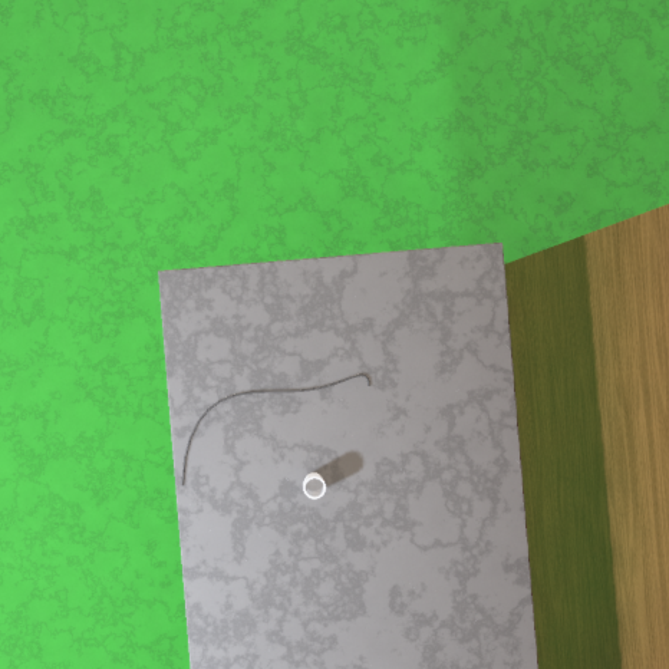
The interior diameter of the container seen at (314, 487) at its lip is 3 centimeters.
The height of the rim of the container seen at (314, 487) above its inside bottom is 4 centimeters.
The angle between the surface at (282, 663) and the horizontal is 0 degrees.
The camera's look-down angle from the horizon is 87 degrees.
